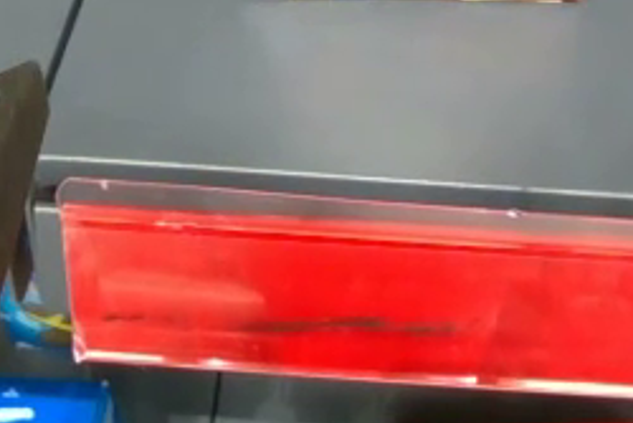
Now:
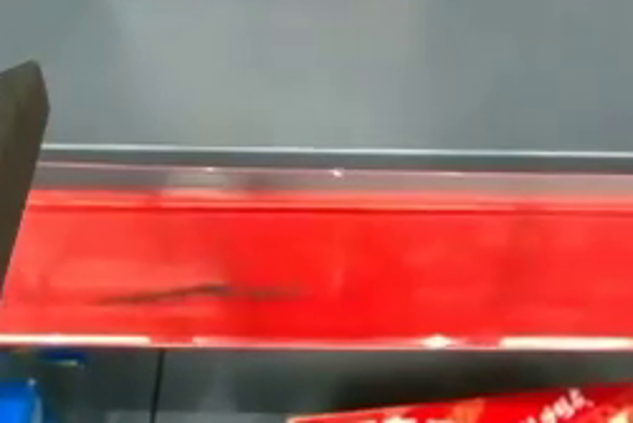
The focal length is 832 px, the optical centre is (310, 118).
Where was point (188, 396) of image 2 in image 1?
[248, 403]
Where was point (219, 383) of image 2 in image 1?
[279, 392]
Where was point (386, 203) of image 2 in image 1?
[553, 245]
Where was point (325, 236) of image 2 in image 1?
[485, 275]
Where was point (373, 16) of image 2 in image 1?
[525, 47]
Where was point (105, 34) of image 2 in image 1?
[253, 52]
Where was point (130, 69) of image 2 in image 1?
[281, 90]
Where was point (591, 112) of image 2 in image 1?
out of view
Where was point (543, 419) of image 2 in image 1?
out of view
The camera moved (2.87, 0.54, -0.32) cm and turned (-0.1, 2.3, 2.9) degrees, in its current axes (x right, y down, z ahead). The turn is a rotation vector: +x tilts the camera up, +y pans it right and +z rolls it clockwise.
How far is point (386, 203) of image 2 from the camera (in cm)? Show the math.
In image 1: (553, 245)
Lens distortion: small
With the camera's turn undone = (553, 245) rotated by (0.1, -2.3, -2.9) degrees = (523, 231)
Disparity in x = 523 - 386 = 137 px
Pixels from centre = 523 - 310 = 213 px
Depth = (focal length * move right - pixels from centre * move ahead) / disparity = (832 * 2.87 - 213 * (-0.32)) / 137 = (2387.84 - (-68.16)) / 137 = 2456 / 137 = 17.9 cm
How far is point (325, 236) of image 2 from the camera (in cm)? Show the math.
In image 1: (485, 275)
Lens distortion: small
With the camera's turn undone = (485, 275) rotated by (0.1, -2.3, -2.9) degrees = (458, 264)
Disparity in x = 458 - 325 = 133 px
Pixels from centre = 458 - 310 = 148 px
Depth = (focal length * move right - pixels from centre * move ahead) / disparity = (832 * 2.87 - 148 * (-0.32)) / 133 = (2387.84 - (-47.36)) / 133 = 2435.2 / 133 = 18.3 cm
